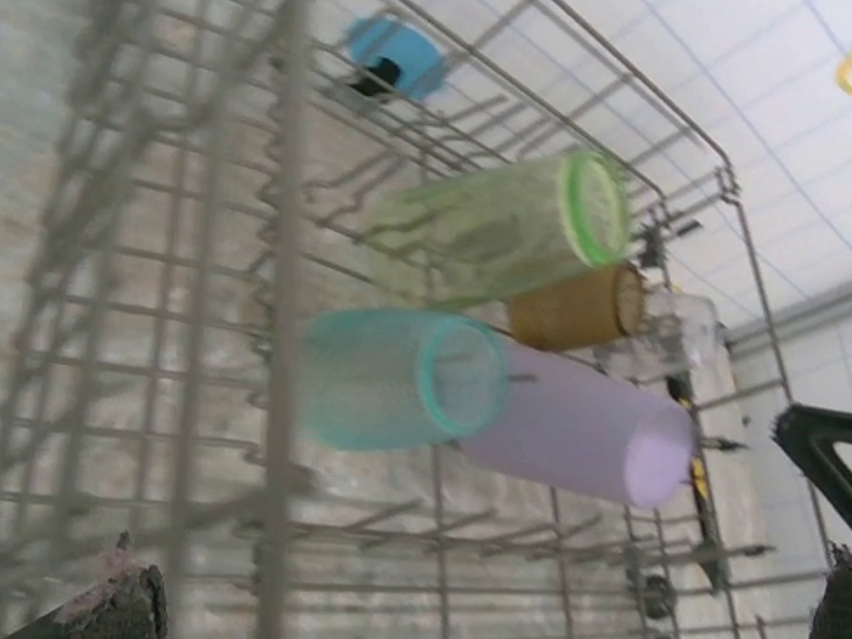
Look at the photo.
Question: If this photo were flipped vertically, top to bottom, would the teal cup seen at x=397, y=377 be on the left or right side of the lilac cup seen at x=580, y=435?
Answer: left

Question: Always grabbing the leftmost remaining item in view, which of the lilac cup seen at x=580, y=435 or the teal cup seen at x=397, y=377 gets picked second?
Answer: the lilac cup

